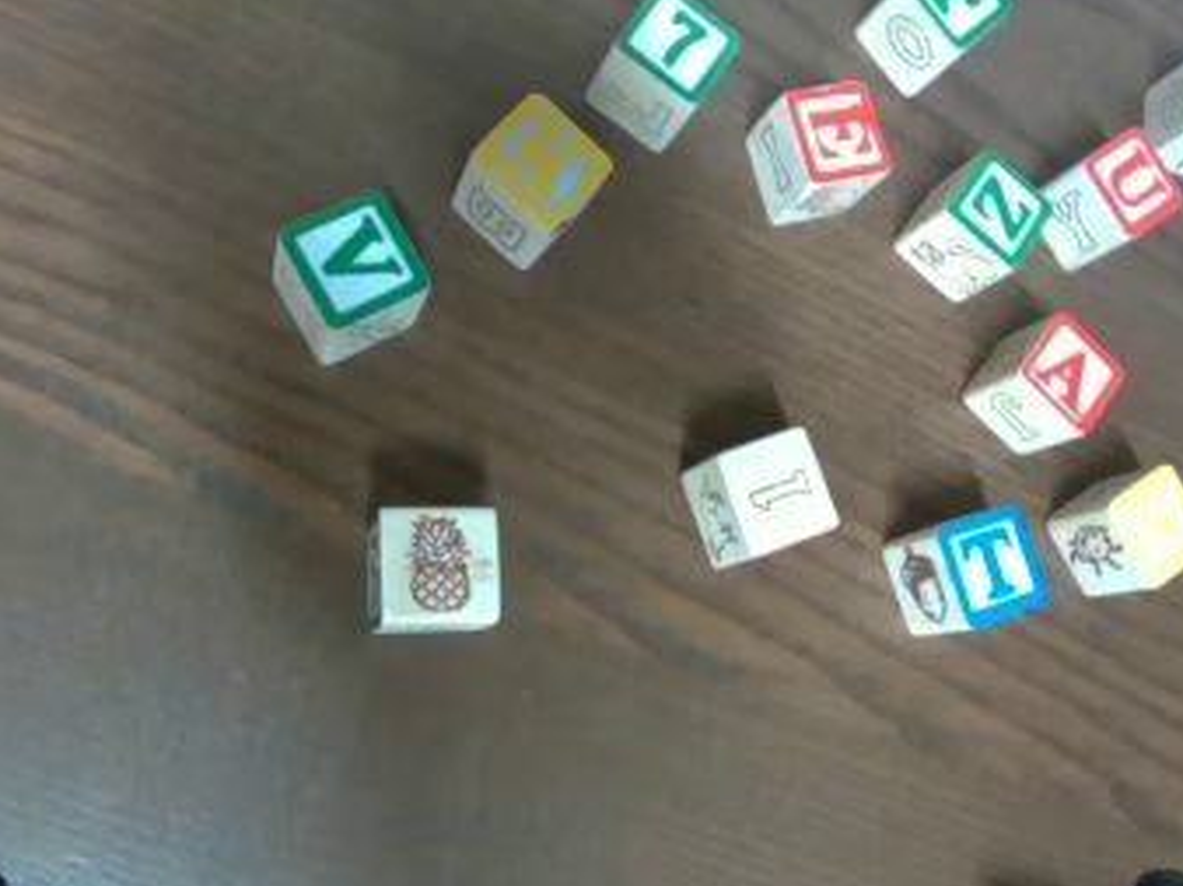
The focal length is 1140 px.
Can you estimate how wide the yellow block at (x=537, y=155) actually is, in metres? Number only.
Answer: 0.030
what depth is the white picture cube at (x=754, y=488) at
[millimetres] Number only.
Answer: 314
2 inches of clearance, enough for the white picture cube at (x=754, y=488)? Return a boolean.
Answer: true
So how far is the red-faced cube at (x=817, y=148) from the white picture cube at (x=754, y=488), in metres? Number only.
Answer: 0.107
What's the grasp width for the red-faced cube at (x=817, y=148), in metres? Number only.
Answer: 0.040
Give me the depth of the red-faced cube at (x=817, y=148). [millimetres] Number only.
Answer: 337
